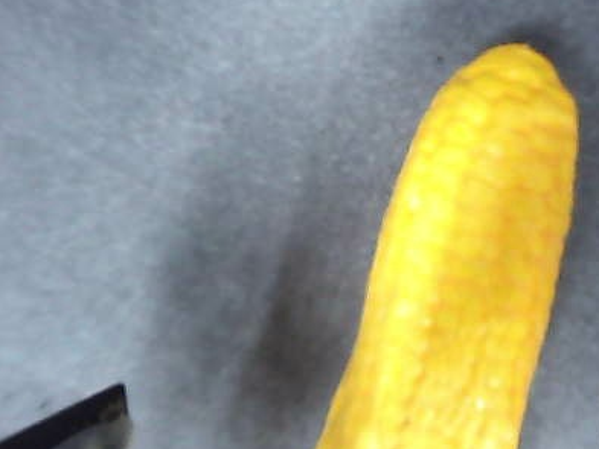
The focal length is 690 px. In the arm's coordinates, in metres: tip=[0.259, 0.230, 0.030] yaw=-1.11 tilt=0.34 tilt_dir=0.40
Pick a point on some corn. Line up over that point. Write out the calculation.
Corn: pixel (471, 288)
Going straight down, the gripper lands at: (375, 404)
Offset right in the image ≈ 0.016 m
Offset up in the image ≈ 0.025 m
Image right, in the arm's axes = (cos(yaw), sin(yaw)) = (cos(-1.11), sin(-1.11)) = (0.445, -0.896)
Image up, in the arm's axes = (-sin(yaw), cos(yaw)) = (0.896, 0.445)
Move = offset right · image right + offset up · image up = 0.016 · (0.445, -0.896) + 0.025 · (0.896, 0.445) = (0.030, -0.003) m
New position = tip + move = (0.259, 0.230) + (0.030, -0.003) = (0.289, 0.227) m
Distance to move = √(0.030² + (-0.003)²) = 0.030 m
Lined up to begin with (within 0.02 m)? 0.030 ≥ 0.02, so no
